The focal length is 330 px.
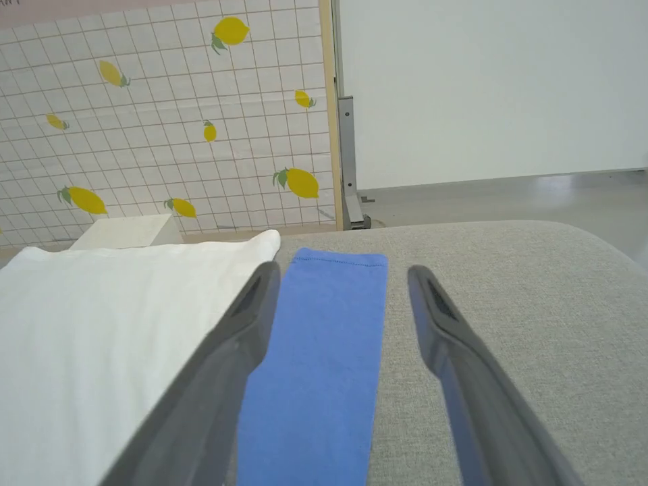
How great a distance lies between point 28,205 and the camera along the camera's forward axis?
931 millimetres

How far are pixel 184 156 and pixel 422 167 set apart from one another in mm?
699

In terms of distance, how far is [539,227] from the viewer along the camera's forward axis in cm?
39.3

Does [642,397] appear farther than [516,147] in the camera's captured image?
No

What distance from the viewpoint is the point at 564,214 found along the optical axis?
1010 millimetres

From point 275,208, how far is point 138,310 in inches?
25.27

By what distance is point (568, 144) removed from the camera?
1002 mm

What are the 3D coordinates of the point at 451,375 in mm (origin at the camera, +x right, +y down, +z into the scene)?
(29, 30, 74)

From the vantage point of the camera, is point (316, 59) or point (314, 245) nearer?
point (314, 245)

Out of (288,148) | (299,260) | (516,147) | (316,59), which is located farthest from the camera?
(516,147)

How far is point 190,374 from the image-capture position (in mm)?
69

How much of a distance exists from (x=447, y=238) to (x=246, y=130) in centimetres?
60.4

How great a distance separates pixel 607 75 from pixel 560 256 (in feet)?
2.99

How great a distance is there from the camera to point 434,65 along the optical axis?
881mm

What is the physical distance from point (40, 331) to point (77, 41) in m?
0.69

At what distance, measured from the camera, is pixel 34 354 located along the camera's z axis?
28.2 centimetres

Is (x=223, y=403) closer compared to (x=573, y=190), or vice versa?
(x=223, y=403)

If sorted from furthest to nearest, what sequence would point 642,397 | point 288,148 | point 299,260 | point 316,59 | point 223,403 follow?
1. point 288,148
2. point 316,59
3. point 299,260
4. point 642,397
5. point 223,403

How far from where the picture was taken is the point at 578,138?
3.254ft

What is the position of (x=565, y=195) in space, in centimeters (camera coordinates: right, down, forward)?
(82.4, -16.2, 110.4)

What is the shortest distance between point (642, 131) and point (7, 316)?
1517 mm

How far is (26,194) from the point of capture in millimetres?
910

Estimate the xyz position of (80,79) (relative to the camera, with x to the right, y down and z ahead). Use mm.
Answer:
(-547, -367, 741)
